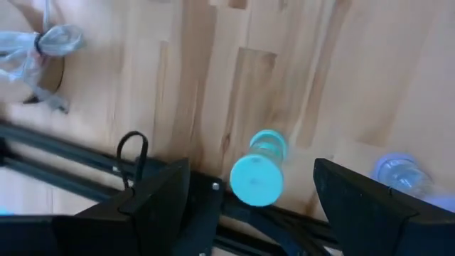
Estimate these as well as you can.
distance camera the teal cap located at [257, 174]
18.4 cm
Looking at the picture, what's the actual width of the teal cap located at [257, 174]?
4.3 cm
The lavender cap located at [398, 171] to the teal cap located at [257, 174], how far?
15.2 cm
